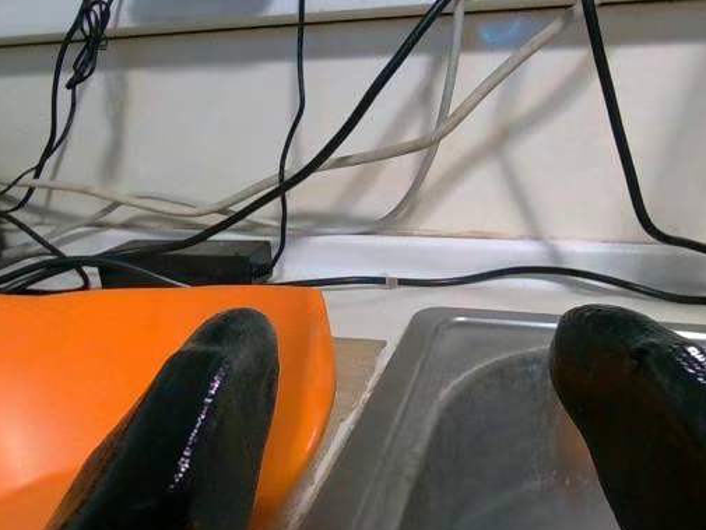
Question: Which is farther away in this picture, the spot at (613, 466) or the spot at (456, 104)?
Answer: spot at (456, 104)

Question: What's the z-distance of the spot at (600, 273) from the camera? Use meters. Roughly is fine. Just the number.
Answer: 0.41

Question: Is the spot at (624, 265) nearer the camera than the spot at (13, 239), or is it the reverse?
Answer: spot at (624, 265)

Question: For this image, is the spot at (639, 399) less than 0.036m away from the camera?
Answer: No.

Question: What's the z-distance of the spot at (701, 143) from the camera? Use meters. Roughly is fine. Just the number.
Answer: 0.39

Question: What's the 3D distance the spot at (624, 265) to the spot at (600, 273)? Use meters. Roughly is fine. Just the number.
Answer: 0.02

